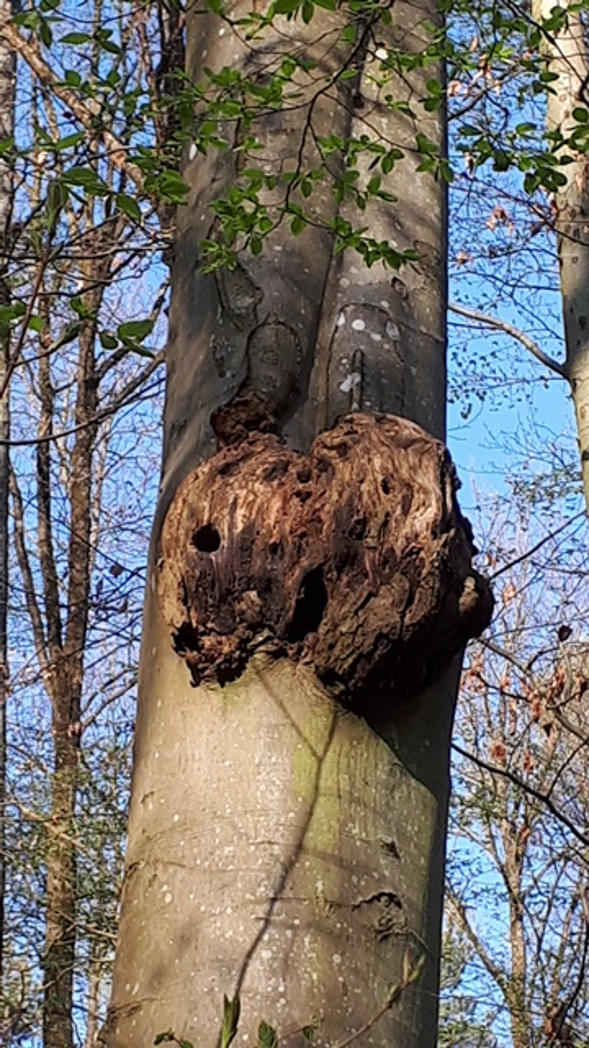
The dark cavity hole in burl at [308, 606] lies at a distance from the knot on tree trunk at [323, 559] of about 0.10 m.
The physical width of the knot on tree trunk at [323, 559] comes out to 0.57 m.
The longest side of the dark cavity hole in burl at [308, 606] is approximately 0.14 m.
In reality, the dark cavity hole in burl at [308, 606] is 0.05 m wide.
The dark cavity hole in burl at [308, 606] is at a depth of 3.57 m.
